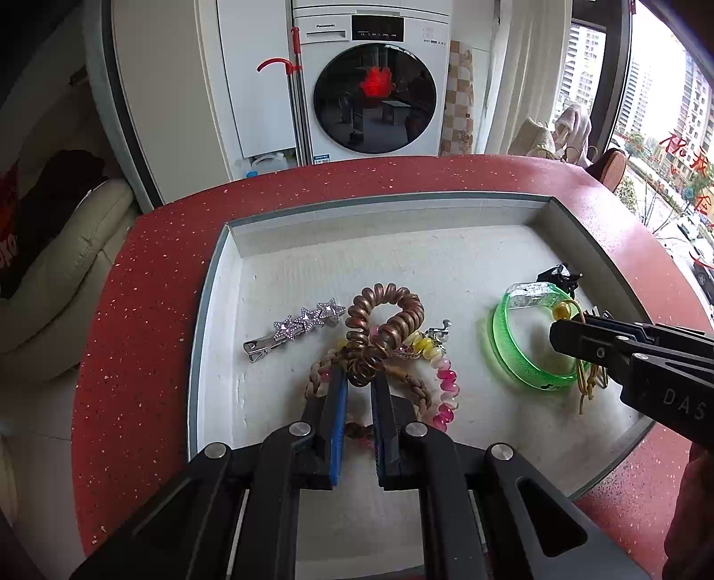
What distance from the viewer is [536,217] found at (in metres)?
0.218

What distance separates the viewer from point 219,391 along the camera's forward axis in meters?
0.126

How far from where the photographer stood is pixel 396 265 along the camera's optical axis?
0.191 meters

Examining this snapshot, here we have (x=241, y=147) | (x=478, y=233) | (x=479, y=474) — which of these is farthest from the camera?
(x=241, y=147)

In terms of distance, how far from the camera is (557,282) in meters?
0.161

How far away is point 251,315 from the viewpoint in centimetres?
16.9

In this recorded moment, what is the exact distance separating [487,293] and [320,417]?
0.457 feet

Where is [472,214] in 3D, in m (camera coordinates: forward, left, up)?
(0.209, -0.095, 0.076)

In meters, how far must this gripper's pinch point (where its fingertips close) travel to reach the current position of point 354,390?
0.012

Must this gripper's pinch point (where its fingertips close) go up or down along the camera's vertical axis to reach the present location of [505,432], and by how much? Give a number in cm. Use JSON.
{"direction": "down", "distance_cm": 3.2}

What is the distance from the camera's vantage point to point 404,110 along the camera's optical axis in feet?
2.992

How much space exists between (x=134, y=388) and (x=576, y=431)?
28.7 centimetres

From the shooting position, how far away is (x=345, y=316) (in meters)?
0.166

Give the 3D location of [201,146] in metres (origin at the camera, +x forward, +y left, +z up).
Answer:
(0.607, 0.460, 0.463)

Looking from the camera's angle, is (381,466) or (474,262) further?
(474,262)

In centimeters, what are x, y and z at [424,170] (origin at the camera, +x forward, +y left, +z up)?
(29.1, -7.6, 16.0)

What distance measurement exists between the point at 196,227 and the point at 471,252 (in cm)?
26.1

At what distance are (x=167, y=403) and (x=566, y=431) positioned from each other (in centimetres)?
24.2

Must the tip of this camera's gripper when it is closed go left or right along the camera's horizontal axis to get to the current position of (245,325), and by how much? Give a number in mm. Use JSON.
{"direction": "left", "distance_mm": 73}

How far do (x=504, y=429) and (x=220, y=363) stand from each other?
0.516ft

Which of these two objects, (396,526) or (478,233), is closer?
(396,526)

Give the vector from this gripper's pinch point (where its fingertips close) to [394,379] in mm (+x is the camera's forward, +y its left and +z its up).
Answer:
(7, -18, -3)

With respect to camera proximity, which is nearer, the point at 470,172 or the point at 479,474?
the point at 479,474

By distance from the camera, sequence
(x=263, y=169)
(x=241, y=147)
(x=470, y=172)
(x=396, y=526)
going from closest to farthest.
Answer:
(x=396, y=526) → (x=470, y=172) → (x=241, y=147) → (x=263, y=169)

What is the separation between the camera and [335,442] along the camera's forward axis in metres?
0.077

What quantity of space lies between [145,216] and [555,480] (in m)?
0.471

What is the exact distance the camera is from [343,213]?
0.190 metres
